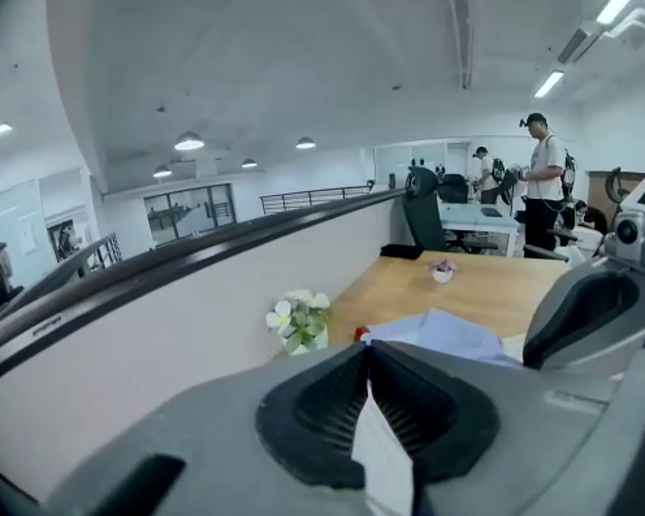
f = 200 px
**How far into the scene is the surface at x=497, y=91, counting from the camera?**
2.460m

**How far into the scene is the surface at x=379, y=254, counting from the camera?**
0.817m

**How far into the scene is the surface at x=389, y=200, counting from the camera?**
0.853m

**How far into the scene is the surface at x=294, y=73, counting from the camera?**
2.878m

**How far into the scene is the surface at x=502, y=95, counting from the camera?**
2.420m

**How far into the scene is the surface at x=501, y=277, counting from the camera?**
0.479m

